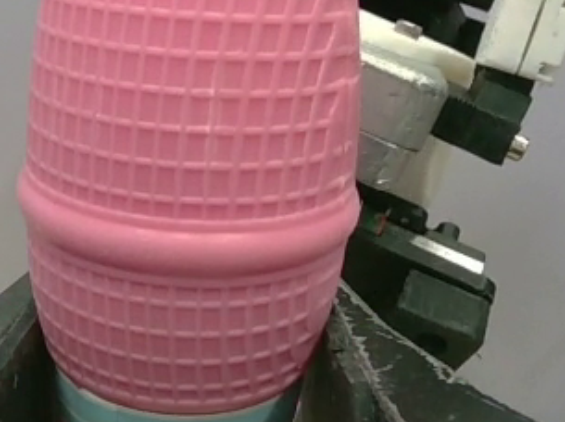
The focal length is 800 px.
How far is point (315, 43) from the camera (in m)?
0.09
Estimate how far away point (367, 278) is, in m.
0.20
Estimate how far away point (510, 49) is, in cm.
15.1
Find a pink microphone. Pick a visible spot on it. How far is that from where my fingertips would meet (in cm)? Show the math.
Where the fingertips would meet: at (187, 280), depth ≈ 14.8 cm
Pink microphone: at (188, 198), depth ≈ 9.3 cm
Forward = object depth - fingertip depth = 9.3 - 14.8 = -5.5 cm
Right of the fingertips ≈ 0.3 cm
Down from the fingertips ≈ -1.9 cm
Total distance = sqrt(forward^2 + right^2 + down^2) = sqrt((-5.5)^2 + 0.3^2 + (-1.9)^2) = 5.8 cm
